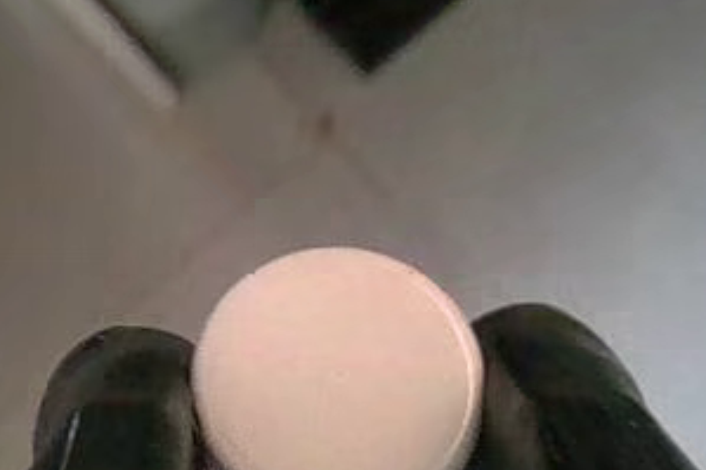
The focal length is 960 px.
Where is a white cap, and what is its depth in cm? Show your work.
Position in the image: (336, 364)
Edges: (194, 399), (480, 399)
Apparent size = 480 - 194 = 286 px
Real size ≈ 2.5 cm
Distance = focal length * real size / apparent size = 960 * 2.5 / 286 = 8.4 cm
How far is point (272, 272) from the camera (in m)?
0.090
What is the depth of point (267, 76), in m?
0.778
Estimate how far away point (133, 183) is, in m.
0.811
